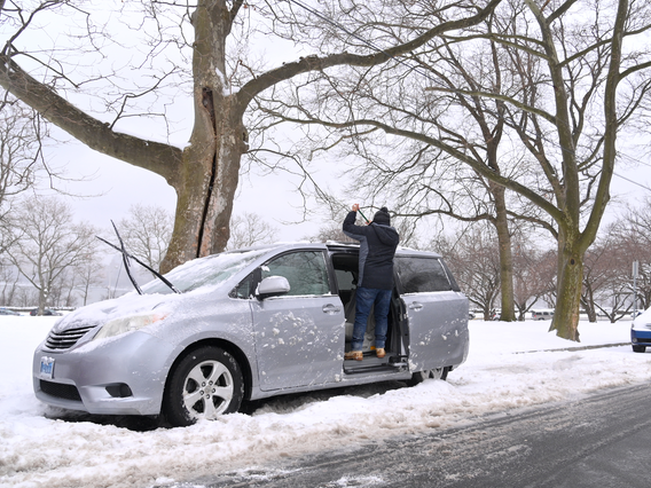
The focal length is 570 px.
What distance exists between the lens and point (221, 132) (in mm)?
10349

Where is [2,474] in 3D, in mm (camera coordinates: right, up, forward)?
(-1860, -1335, 3400)

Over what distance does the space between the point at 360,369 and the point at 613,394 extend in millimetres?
3417

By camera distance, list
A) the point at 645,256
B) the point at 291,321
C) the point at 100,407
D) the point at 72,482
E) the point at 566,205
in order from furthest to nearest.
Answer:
the point at 645,256 → the point at 566,205 → the point at 291,321 → the point at 100,407 → the point at 72,482

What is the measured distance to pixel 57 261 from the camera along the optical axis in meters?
47.4

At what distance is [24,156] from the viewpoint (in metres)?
10.7

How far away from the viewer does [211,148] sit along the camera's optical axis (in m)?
10.3

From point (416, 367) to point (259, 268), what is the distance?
2244 mm

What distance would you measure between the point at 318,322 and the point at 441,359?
1.98m

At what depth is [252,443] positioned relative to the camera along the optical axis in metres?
4.11

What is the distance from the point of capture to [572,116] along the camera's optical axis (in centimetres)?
2305

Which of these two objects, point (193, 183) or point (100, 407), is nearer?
point (100, 407)

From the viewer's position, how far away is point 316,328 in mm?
5611

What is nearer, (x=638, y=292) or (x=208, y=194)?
(x=208, y=194)

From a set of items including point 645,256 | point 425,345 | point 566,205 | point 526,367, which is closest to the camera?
point 425,345

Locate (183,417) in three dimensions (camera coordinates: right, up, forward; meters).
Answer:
(-1.12, -1.37, 4.57)

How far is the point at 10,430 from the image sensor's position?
4106 mm

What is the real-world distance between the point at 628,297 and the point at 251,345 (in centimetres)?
5838

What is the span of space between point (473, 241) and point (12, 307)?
4525 cm

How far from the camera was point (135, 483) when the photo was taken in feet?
10.9

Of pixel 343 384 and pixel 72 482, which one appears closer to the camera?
pixel 72 482

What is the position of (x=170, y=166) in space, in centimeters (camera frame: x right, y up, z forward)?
(-286, 143, 1071)

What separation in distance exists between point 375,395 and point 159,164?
6734mm
